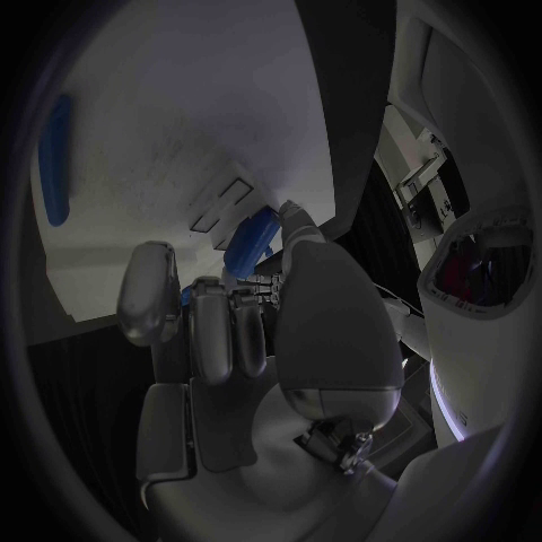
I need to know which is nearer the camera, the point at (276, 108) or the point at (399, 294). Answer in a sentence.
=> The nearer one is the point at (276, 108).
From where this photo was taken, how far away is the point at (385, 244), in millimeters? A rough figure will do. Answer in a sentence.
=> The point at (385, 244) sits about 1009mm away.
depth of the point at (171, 209)
In millimeters, please. A rough figure will do. Tell me briefly.
=> Depth: 99mm.
Give me the range from the camera to the point at (217, 162). In millimeters, please. A rough figure will do. Answer in a sentence.
=> I'd estimate 86mm.
what is distance of the point at (308, 185) to the camera
In millimeters, please. A rough figure will do. Tell me briefly.
=> Maybe 162mm.
So how far away from us is the point at (225, 244) in this picture, in millimeters? A rough figure will do. Tell me briefly.
=> 148mm or so.
how far apart the point at (225, 244) and the point at (217, 162)
In millimeters, please. A rough figure will do. Answer in a sentence.
=> It comes to 72mm.
